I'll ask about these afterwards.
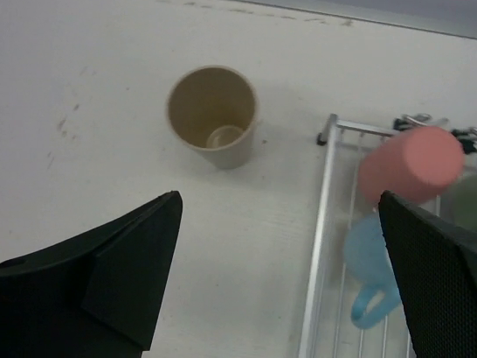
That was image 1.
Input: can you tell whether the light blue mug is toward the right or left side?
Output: right
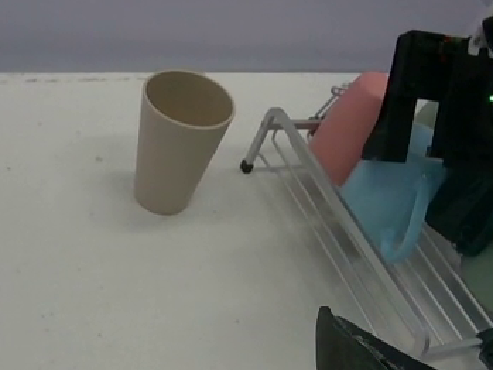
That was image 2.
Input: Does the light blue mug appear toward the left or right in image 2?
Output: right
